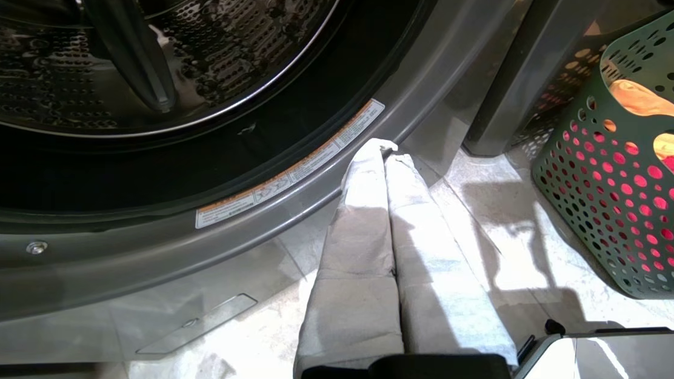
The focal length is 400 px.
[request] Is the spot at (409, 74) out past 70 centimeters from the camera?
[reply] No
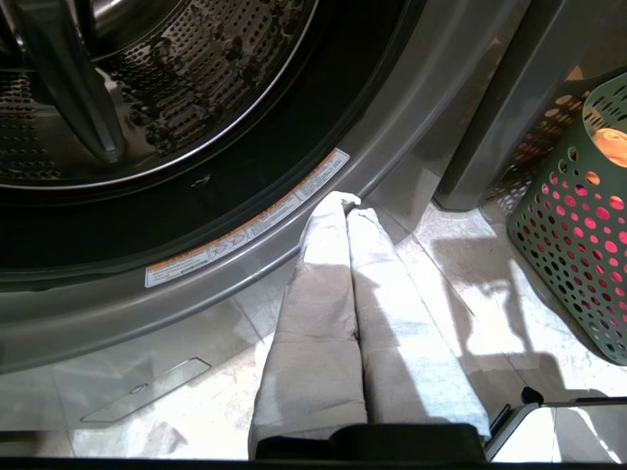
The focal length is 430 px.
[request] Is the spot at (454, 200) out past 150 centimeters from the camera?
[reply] No
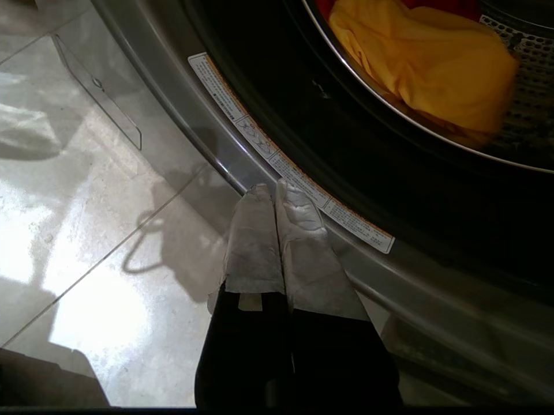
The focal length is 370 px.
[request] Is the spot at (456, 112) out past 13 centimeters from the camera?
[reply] Yes
